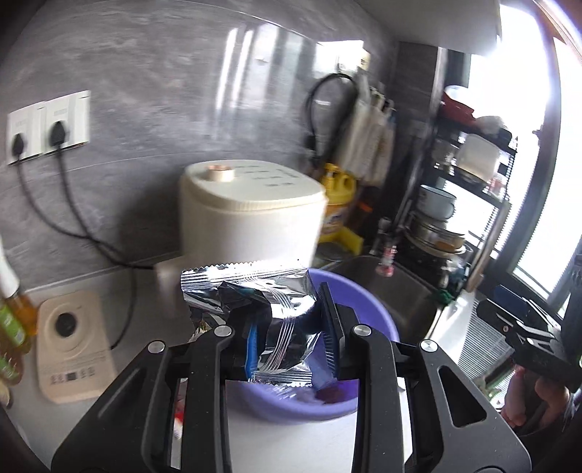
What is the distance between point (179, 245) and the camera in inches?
17.40

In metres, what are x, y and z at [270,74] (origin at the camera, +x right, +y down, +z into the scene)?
(-0.041, -0.331, 0.375)

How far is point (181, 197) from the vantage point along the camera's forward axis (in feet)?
0.98

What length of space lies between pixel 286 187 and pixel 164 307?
273 mm

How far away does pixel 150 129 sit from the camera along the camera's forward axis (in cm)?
29.1

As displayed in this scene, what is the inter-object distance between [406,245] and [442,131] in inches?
15.96

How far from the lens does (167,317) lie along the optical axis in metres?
0.35

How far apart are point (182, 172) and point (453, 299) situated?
0.77 m

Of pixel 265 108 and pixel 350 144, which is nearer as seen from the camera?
pixel 265 108

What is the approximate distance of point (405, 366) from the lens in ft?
0.20

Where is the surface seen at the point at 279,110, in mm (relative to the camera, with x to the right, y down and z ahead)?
(-24, -273, 439)

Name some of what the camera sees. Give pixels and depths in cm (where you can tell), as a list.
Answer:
- white appliance (251, 215): 23.7 cm
- purple plastic bin (367, 309): 26.5 cm
- beige cooker (73, 346)
- crumpled silver foil wrapper (255, 298): 10.0 cm

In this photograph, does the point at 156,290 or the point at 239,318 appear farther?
the point at 156,290

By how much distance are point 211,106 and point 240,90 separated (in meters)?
0.07

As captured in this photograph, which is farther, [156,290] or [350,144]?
[350,144]

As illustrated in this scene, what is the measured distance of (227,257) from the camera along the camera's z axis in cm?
25.8

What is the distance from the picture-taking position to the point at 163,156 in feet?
1.09

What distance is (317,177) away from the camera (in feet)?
1.95
